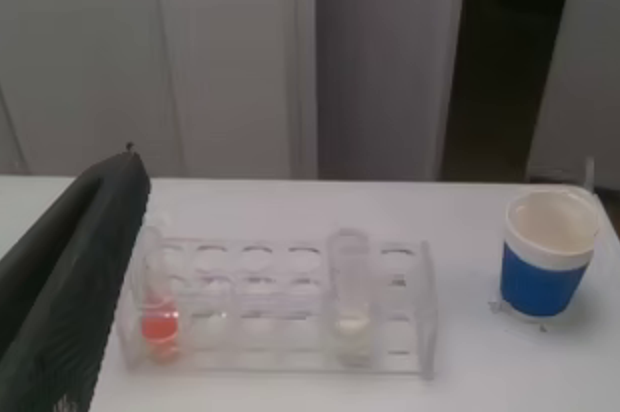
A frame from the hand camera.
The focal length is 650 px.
Width across the white-and-blue paper cup, please.
A) 37 millimetres
B) 62 millimetres
B
What's your best estimate of how long the white-and-blue paper cup is?
A) 49 millimetres
B) 104 millimetres
B
Guess how far the white-and-blue paper cup is from the lens.
A) 2197 millimetres
B) 1062 millimetres
C) 514 millimetres
D) 248 millimetres
C
